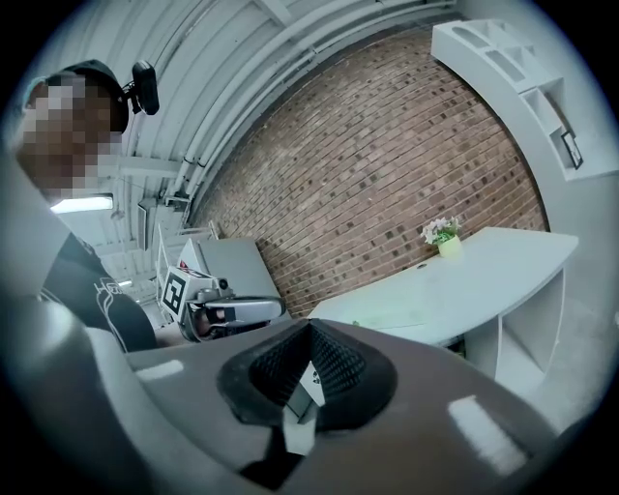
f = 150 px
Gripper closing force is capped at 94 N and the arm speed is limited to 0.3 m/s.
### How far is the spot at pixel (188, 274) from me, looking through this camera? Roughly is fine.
0.18 meters

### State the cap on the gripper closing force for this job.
The gripper closing force is capped at 94 N.

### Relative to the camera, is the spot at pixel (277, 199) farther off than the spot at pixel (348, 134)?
Yep

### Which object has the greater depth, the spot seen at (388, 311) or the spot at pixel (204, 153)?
The spot at pixel (204, 153)

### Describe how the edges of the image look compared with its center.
The corners are dark and the view is strongly curved, as with a fisheye lens.

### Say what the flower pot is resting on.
The white desk

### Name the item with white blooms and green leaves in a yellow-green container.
A potted plant

